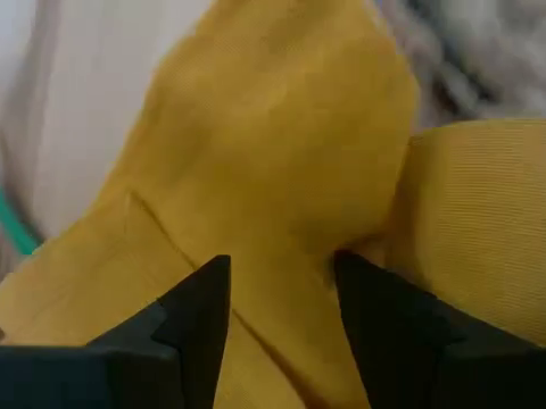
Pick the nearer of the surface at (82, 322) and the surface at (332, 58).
The surface at (332, 58).
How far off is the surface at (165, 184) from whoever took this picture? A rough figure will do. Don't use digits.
Twelve centimetres.
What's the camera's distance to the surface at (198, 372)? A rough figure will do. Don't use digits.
Seven centimetres.
